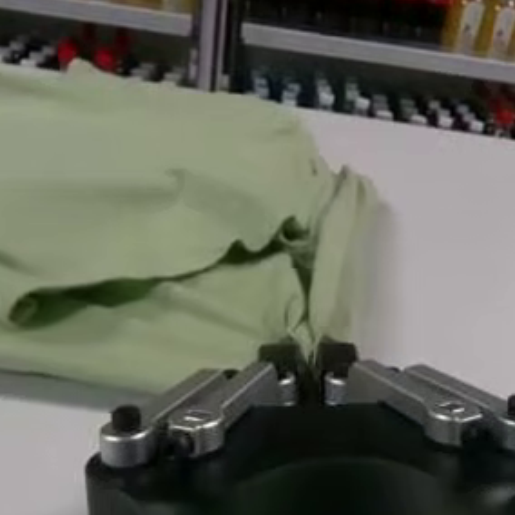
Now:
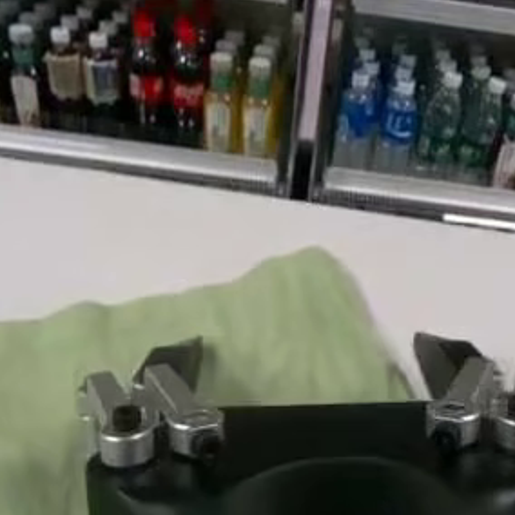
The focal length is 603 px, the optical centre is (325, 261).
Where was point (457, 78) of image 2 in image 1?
[330, 98]
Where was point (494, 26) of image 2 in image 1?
[357, 55]
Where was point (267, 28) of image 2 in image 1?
[176, 61]
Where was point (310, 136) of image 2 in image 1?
hidden
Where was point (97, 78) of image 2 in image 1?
hidden
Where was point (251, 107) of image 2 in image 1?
hidden
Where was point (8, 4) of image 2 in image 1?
out of view
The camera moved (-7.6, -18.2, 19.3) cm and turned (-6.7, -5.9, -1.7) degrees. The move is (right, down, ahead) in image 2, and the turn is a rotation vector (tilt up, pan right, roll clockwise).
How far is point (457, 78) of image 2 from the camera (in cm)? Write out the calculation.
Match in image 1: (330, 98)
Lens distortion: small
Corrected for the turn = (330, 98) rotated by (6.7, 5.9, 1.7) degrees = (400, 19)
Shift in y = 19 - 78 = -59 px
Pixels from centre = 19 - 261 = -242 px
Depth = (focal length × move down - pixels from centre × move ahead) / shift = (603 × (-18.2) - (-242) × 19.3) / (-59) = (-10974.6 - (-4670.6)) / (-59) = -6304 / (-59) = 106.8 cm
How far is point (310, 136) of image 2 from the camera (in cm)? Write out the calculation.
Match in image 1: hidden, so can't triangulate
Estimated depth ≈ 100.6 cm
